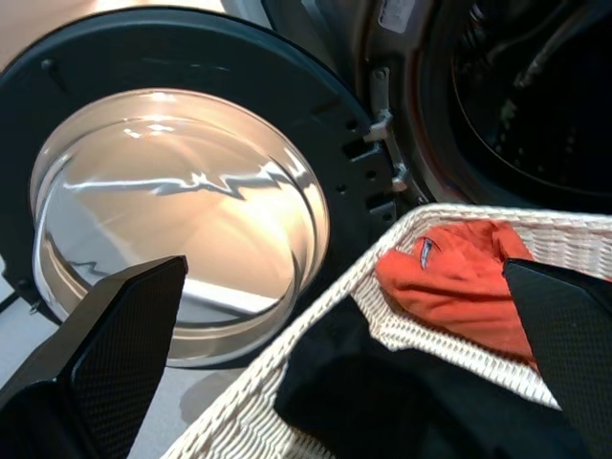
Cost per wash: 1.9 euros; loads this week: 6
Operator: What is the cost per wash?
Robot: 1.9 euros
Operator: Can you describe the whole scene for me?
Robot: A front-loading laundry machine stands with its round door swung open. In front of it is a white woven basket holding a red-orange cloth and a black cloth. Two dark gripper fingers reach in from the lower left and the right edge.
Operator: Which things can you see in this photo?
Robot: A laundry machine with an open door, a white woven basket, a red-orange cloth, a black cloth and two dark gripper fingers.
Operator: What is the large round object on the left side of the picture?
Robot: An open laundry machine door
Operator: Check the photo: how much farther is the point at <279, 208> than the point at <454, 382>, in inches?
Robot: Just about 4.1 inches.
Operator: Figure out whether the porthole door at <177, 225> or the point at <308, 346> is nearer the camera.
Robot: The point at <308, 346> is closer.
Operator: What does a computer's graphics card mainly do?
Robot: Renders images for the display
